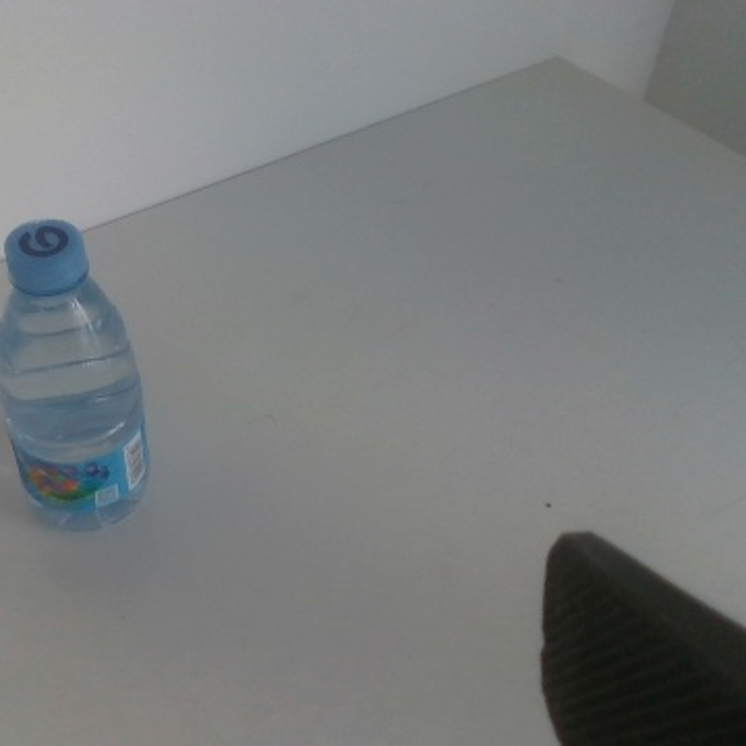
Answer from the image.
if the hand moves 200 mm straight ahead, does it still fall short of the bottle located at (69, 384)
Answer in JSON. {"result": true}
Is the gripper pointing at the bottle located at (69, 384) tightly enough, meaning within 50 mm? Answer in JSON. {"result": false}
